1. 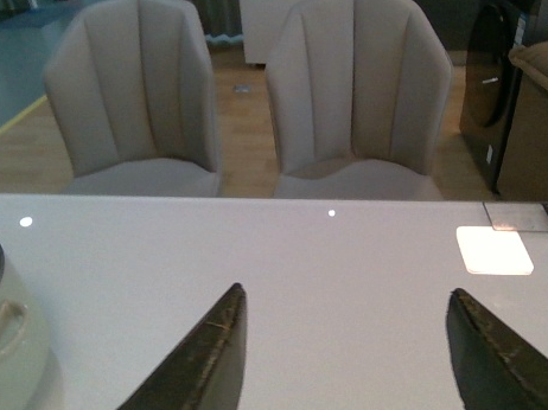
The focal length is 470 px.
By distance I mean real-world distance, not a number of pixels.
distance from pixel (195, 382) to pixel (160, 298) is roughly 54.6 cm
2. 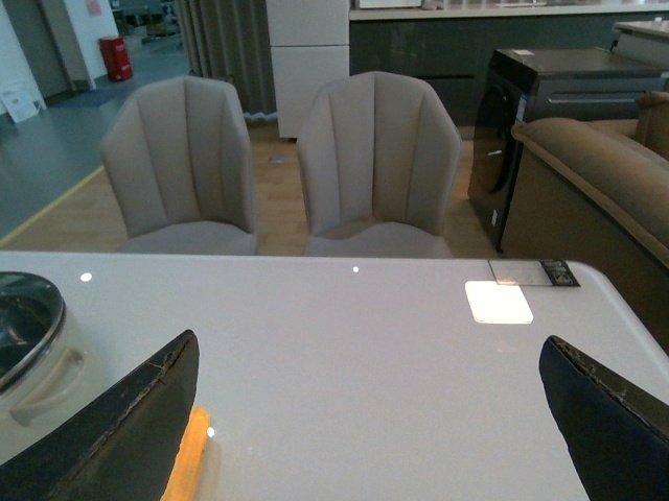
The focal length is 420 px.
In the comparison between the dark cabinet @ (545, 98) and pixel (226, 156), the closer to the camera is pixel (226, 156).
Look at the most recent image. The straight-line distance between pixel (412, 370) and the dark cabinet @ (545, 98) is 148.9 cm.
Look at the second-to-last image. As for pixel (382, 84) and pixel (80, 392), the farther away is pixel (382, 84).
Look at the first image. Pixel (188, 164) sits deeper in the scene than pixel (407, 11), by 29.1 cm.
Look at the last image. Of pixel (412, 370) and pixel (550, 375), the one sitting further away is pixel (412, 370).
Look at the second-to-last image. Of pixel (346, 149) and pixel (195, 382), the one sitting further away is pixel (346, 149).
